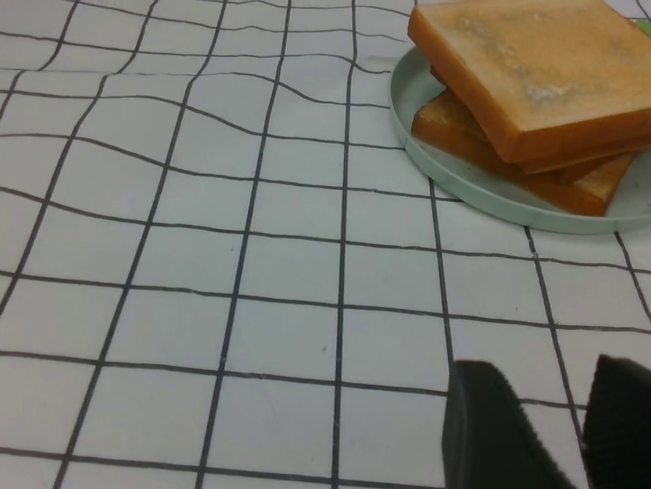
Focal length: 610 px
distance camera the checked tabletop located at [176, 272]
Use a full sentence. The camera sees the checked tabletop located at [176, 272] at a depth of 11.0 inches.
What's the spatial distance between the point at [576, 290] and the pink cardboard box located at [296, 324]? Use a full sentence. I'd need a view that shows the pink cardboard box, and this one doesn't.
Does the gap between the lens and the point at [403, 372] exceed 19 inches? no
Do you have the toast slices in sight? yes
